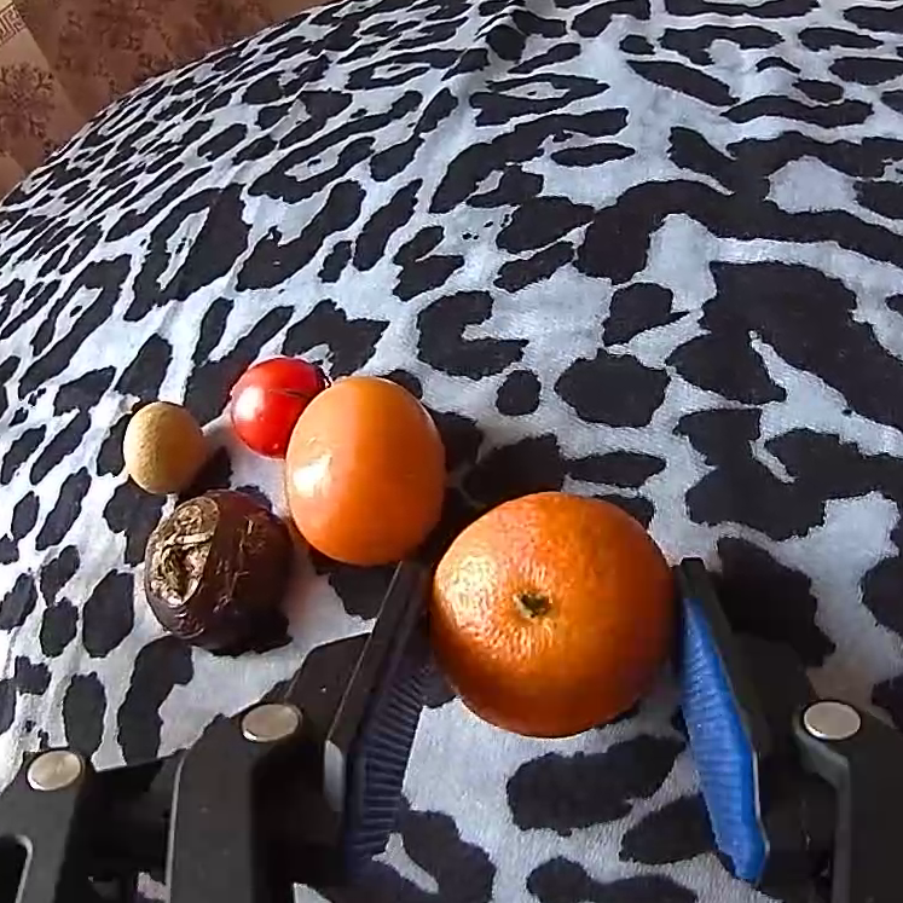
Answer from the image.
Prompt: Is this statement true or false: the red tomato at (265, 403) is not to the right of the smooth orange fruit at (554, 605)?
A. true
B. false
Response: A

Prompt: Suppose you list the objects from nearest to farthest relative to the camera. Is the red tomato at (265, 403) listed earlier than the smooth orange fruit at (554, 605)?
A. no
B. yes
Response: A

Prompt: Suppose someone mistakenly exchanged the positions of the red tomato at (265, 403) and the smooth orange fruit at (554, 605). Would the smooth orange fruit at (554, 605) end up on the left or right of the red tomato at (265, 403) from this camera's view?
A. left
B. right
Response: A

